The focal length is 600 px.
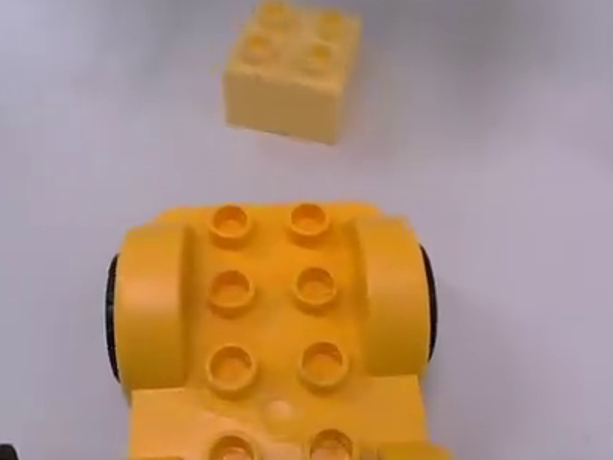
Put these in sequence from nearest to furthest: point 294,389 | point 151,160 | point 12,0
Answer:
point 294,389, point 151,160, point 12,0

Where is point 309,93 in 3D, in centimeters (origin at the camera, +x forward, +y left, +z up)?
(15.9, -0.1, 3.6)

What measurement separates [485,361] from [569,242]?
1.75 inches

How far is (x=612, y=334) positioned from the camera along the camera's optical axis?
0.451ft

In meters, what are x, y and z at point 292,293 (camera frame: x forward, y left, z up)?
(0.114, 0.003, -0.012)

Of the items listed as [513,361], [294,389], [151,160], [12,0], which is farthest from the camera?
[12,0]

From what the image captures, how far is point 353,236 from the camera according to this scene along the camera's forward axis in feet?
0.394

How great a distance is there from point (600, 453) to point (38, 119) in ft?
0.550

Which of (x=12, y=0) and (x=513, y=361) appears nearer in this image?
(x=513, y=361)

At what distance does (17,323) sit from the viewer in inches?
5.26

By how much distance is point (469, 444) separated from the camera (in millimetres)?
120

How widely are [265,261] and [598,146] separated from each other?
0.114 metres

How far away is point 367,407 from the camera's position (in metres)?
0.103

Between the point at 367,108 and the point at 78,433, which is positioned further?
the point at 367,108

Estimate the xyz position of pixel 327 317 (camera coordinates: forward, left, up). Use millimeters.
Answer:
(113, -4, -17)

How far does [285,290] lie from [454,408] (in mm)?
45

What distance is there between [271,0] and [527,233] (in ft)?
0.323

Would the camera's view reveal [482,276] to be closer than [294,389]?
No

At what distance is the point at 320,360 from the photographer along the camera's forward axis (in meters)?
0.108

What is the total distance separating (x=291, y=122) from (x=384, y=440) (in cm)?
9.6

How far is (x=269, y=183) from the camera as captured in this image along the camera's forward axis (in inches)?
6.40

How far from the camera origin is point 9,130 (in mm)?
171

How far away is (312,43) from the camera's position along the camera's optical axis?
165 millimetres
